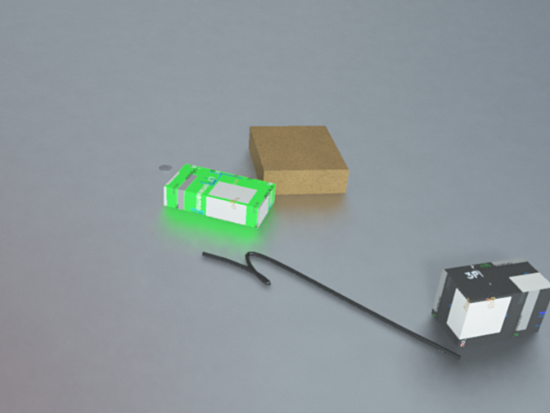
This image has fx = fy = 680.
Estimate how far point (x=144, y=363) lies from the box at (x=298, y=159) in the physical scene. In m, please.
Roughly 0.493 m
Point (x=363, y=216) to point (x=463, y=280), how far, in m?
Roughly 0.280 m
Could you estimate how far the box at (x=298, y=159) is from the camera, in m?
Roughly 1.164 m
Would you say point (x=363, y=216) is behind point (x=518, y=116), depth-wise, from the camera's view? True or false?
False
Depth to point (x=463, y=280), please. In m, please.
Roughly 0.858 m
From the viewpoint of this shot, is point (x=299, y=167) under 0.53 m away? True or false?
False
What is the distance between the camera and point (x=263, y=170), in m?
Roughly 1.122 m
